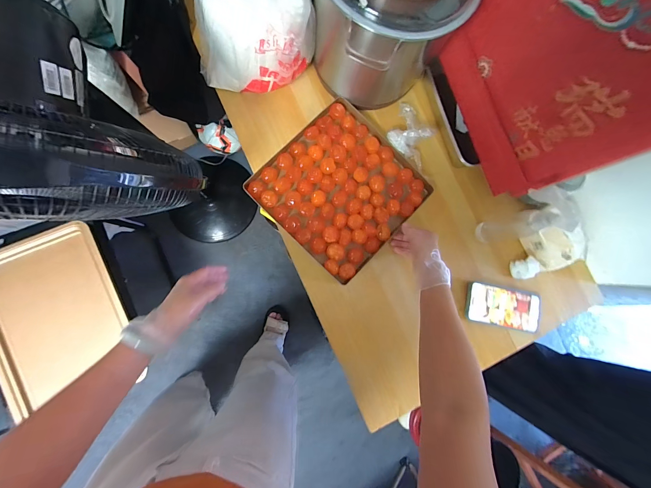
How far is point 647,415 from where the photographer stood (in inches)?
21.41

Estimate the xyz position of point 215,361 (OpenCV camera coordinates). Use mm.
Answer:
(-483, 514, 1244)

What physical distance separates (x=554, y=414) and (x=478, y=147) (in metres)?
0.715

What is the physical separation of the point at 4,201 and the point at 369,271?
1.864 feet

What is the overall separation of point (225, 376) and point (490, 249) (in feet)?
3.766

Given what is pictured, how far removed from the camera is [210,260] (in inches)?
50.67

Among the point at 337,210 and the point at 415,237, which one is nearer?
the point at 415,237

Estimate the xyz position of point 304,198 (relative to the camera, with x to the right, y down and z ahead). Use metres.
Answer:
(-0.043, -0.094, 0.583)

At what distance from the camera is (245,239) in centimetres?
132.9

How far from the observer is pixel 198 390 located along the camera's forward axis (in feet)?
3.569

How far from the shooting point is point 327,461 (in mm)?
1306

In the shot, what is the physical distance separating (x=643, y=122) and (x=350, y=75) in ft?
1.496

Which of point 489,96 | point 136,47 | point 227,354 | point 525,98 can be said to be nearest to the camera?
point 525,98

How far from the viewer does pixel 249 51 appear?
1.511ft

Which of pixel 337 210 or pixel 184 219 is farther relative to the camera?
pixel 184 219

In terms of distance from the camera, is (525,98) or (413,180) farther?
(413,180)

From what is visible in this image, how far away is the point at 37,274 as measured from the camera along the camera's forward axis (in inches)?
31.41

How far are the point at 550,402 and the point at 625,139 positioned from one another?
68.3 centimetres

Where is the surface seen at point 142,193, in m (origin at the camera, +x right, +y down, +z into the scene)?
(-0.292, -0.081, 0.454)

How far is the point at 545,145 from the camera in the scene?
474 mm

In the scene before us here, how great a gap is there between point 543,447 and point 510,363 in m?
0.999

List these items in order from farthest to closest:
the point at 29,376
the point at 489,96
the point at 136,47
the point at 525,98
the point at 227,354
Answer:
the point at 227,354 → the point at 29,376 → the point at 136,47 → the point at 489,96 → the point at 525,98

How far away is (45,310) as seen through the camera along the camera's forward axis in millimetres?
789
